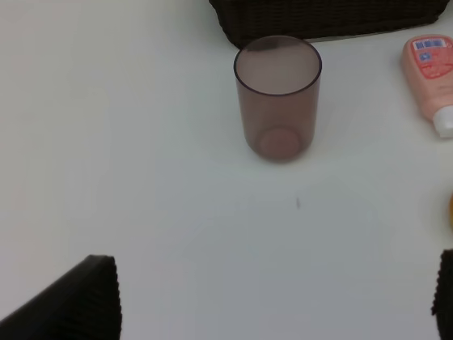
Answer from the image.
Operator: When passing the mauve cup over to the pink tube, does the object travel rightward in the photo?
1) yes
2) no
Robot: 1
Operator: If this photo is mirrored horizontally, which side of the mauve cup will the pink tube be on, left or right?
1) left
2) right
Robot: 1
